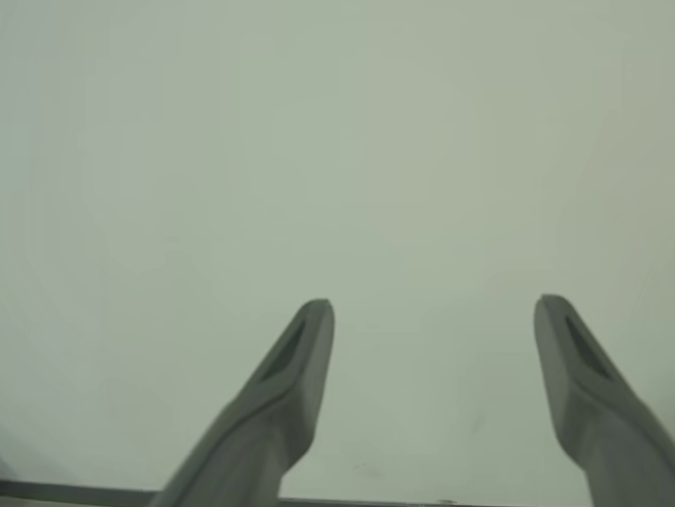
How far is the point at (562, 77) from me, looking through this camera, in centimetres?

About 41.0 centimetres.

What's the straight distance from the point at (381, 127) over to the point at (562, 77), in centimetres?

About 16.4 centimetres.

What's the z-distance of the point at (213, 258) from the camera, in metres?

About 0.633 metres.

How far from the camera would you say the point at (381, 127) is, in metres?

About 0.488 metres.

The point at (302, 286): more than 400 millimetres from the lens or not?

Yes.

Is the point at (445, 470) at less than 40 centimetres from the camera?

No.

